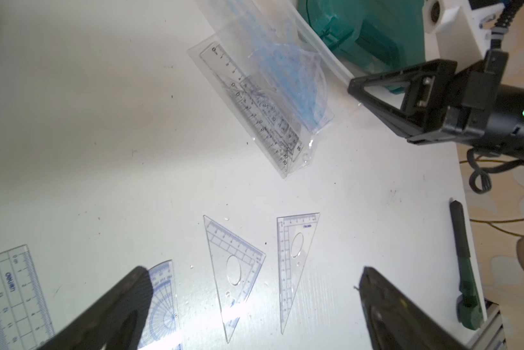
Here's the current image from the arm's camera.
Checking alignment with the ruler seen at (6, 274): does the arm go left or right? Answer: left
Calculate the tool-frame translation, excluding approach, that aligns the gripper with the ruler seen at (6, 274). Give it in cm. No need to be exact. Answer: left 17 centimeters, down 5 centimeters
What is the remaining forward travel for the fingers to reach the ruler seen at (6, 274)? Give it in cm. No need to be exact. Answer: 4 centimeters
